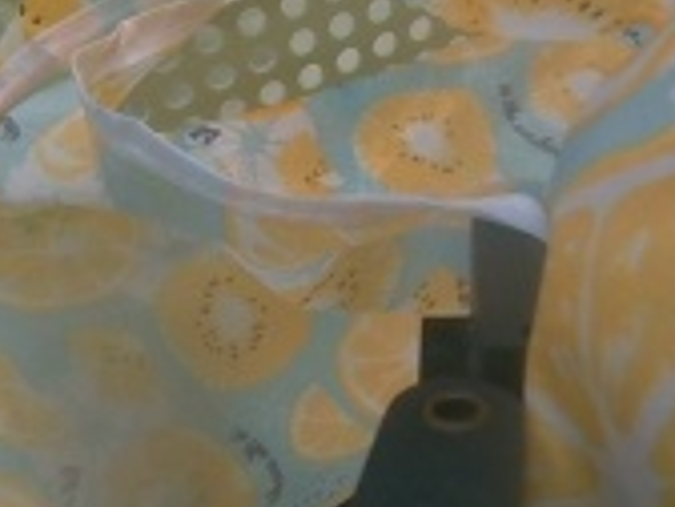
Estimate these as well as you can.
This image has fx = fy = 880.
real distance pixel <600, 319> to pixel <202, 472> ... 188 millimeters.
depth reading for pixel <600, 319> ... 75 millimeters.
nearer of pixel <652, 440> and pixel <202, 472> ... Pixel <652, 440>.
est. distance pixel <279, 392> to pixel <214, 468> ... 26 millimeters.
